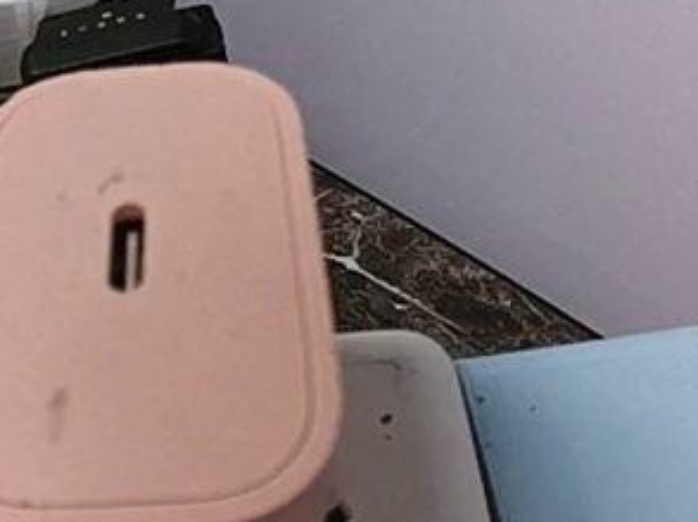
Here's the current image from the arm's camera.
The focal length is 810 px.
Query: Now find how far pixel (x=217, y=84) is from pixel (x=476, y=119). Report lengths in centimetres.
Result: About 60 cm, straight-line.
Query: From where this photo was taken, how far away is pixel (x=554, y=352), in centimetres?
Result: Maybe 12 cm.
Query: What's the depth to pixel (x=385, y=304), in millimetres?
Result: 589 mm, roughly.
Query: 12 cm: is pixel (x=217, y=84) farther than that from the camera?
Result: nope
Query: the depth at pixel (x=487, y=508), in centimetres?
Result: It's about 10 cm away.
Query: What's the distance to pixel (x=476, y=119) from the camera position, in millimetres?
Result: I'd say 643 mm.
